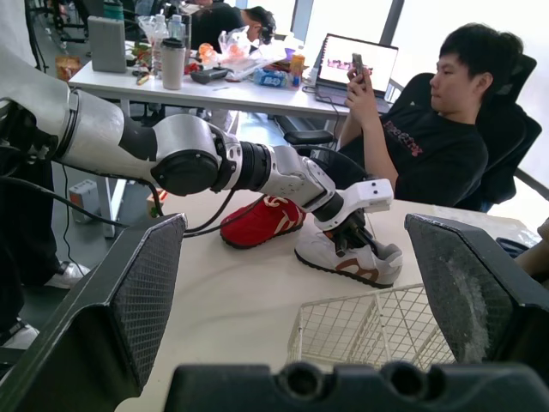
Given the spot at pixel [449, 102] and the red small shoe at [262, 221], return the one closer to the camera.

The red small shoe at [262, 221].

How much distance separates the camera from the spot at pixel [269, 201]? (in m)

0.55 m.

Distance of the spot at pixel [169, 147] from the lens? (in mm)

329 mm.

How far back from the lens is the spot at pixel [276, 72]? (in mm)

1348 mm.

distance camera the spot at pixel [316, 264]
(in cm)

51 cm.

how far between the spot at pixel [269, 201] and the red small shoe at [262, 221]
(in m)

0.04 m.

